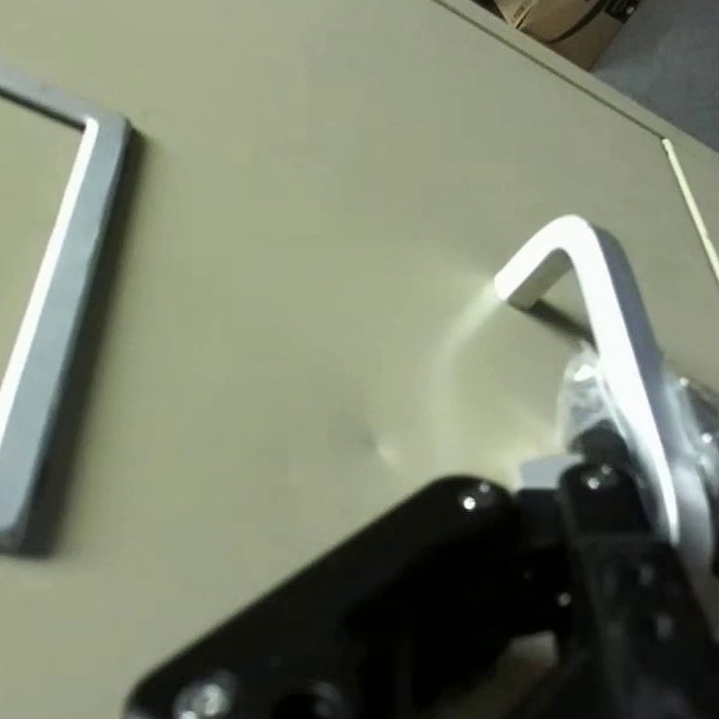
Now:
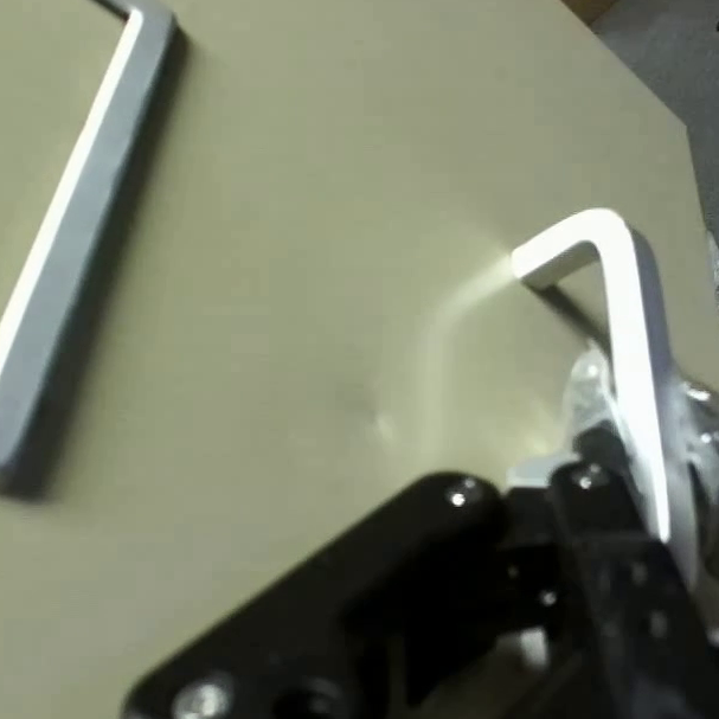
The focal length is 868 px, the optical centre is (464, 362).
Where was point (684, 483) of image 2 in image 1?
moved
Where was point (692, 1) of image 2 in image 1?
[694, 13]
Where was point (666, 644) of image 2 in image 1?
on the gripper
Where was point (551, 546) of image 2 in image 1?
on the gripper
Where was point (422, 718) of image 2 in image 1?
on the gripper
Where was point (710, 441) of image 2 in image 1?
on the gripper
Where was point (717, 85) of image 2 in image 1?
out of view
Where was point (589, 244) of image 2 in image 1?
moved
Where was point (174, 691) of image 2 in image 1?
on the gripper
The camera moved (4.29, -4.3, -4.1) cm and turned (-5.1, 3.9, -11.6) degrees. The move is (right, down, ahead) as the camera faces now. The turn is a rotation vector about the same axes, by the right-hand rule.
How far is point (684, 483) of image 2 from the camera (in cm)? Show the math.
In image 1: it moved, so can't triangulate
Depth ≈ 14.7 cm
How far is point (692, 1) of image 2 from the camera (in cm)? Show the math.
In image 1: (694, 13)
Lens distortion: small
Without the rotation = (694, 13) rotated by (5.1, -3.9, 11.6) degrees = (714, -23)
Parallax in y = -23 - 1 = -24 px
Pixels from centre = -23 - 362 = -385 px
Depth = (focal length · move down - pixels from centre · move ahead) / parallax = (868 · (-4.3) - (-385) · (-4.1)) / (-24) = (-3732.4 - 1578.5) / (-24) = -5310.9 / (-24) = 221.3 cm
